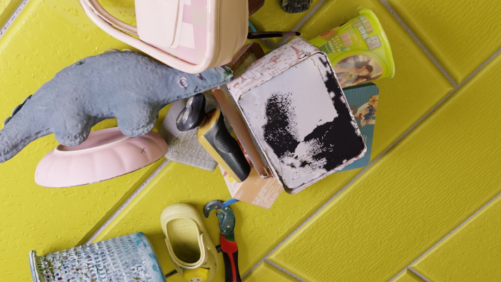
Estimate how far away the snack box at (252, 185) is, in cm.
83.9
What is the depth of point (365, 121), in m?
0.826
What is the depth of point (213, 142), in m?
0.691
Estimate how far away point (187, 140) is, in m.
0.729
